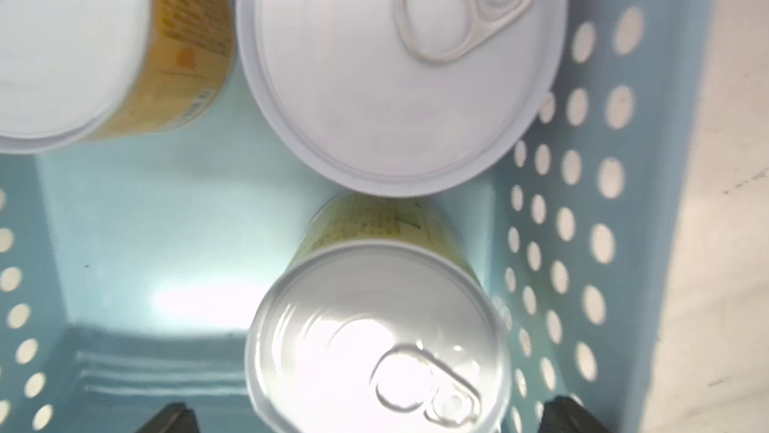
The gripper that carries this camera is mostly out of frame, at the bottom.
What is the remaining forward travel for the fingers to reach the light blue basket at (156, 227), in millimeters?
80 mm.

If I want the fingers aimed exactly at the light blue basket, how do I shift them without going forward, in millimeters?
Left by 92 mm, up by 6 mm.

